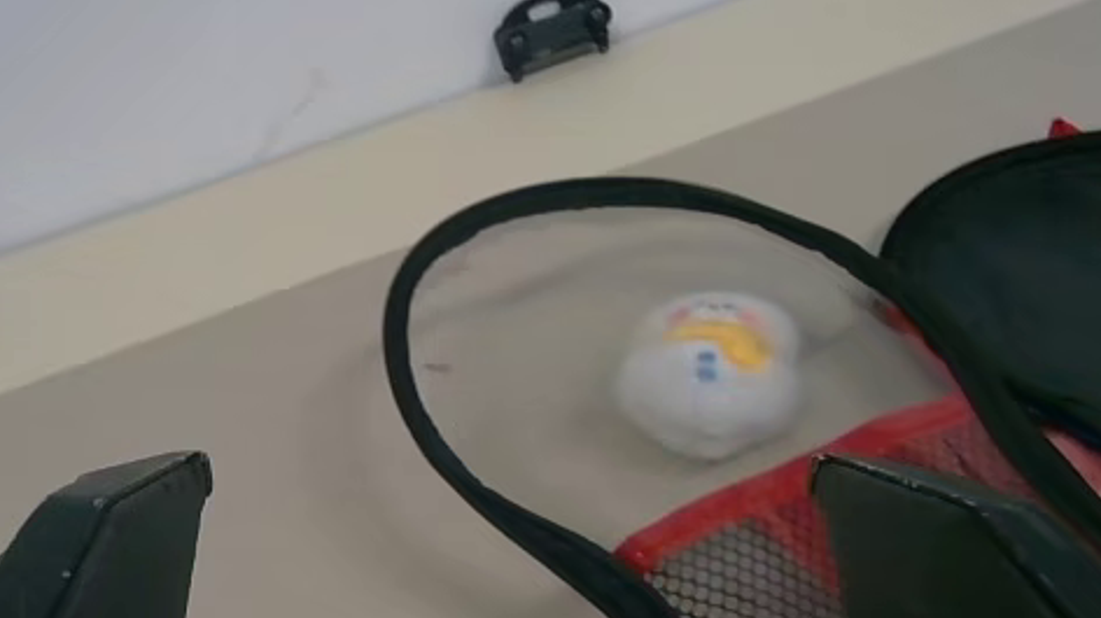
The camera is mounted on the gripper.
Side to side, the width of the small white plush charm at (x=710, y=383) is about 5.1 centimeters.
Along the camera's viewing axis, the small white plush charm at (x=710, y=383) is 25.6 centimeters out.
